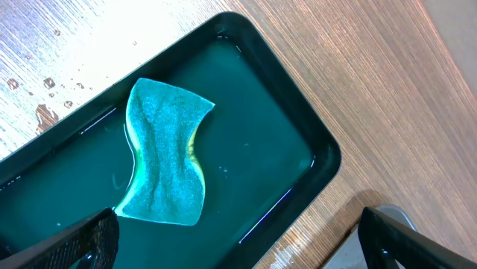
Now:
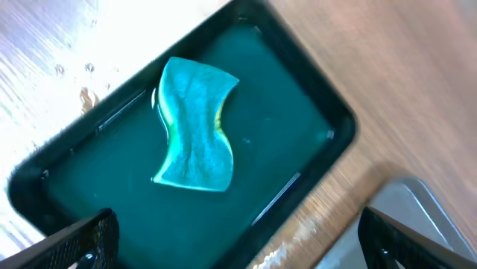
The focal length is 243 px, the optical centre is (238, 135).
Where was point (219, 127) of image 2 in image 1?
[191, 154]
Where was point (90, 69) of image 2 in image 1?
[50, 85]
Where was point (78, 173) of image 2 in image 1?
[28, 202]
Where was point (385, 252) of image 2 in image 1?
on the gripper
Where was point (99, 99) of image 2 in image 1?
[58, 118]
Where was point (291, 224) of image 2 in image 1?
[267, 257]
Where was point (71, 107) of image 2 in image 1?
[25, 127]
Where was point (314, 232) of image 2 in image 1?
[291, 265]
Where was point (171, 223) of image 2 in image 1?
[135, 257]
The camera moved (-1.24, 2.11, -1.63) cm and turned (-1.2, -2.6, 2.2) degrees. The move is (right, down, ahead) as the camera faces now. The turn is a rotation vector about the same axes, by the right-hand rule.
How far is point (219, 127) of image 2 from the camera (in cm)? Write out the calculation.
In image 1: (191, 154)
Lens distortion: small
Corrected for the turn = (191, 154) rotated by (1.2, 2.6, -2.2) degrees = (203, 150)
Shift in y = 150 − 127 = 23 px
Pixels from centre = 150 − 135 = 15 px
Depth = (focal length × move down − pixels from centre × move ahead) / shift = (243 × 2.11 − 15 × (-1.63)) / 23 = (512.73 − (-24.45)) / 23 = 537.18 / 23 = 23.4 cm
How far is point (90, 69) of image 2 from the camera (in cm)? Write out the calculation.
In image 1: (50, 85)
Lens distortion: small
Corrected for the turn = (50, 85) rotated by (1.2, 2.6, -2.2) degrees = (65, 88)
Shift in x = 65 − 90 = -25 px
Pixels from centre = 65 − 238 = -173 px
Depth = (focal length × move right − pixels from centre × move ahead) / shift = (243 × (-1.24) − (-173) × (-1.63)) / (-25) = (-301.32 − 281.99) / (-25) = -583.31 / (-25) = 23.3 cm
